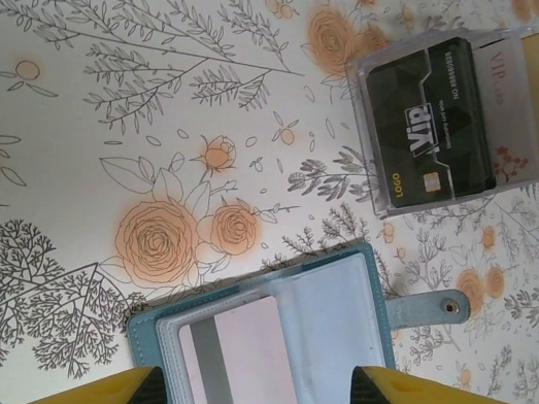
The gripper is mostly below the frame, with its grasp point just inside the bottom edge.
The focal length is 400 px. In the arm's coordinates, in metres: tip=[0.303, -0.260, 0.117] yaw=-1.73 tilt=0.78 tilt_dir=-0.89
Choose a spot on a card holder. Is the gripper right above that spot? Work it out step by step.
Card holder: pixel (328, 297)
Going straight down, the gripper lands at: (134, 338)
Gap right in the image ≈ 0.106 m
Gap up in the image ≈ 0.013 m
Image right, in the arm's axes = (cos(yaw), sin(yaw)) = (cos(-1.73), sin(-1.73)) = (-0.159, -0.987)
Image up, in the arm's axes = (-sin(yaw), cos(yaw)) = (0.987, -0.159)
Move = gap right × image right + gap up × image up = 0.106 × (-0.159, -0.987) + 0.013 × (0.987, -0.159) = (-0.004, -0.107) m
Goal = tip + move = (0.303, -0.260) + (-0.004, -0.107) = (0.299, -0.367) m
Length of the move = √((-0.004)² + (-0.107)²) = 0.107 m
Lined up (within 0.02 m)? 0.107 ≥ 0.02, so no
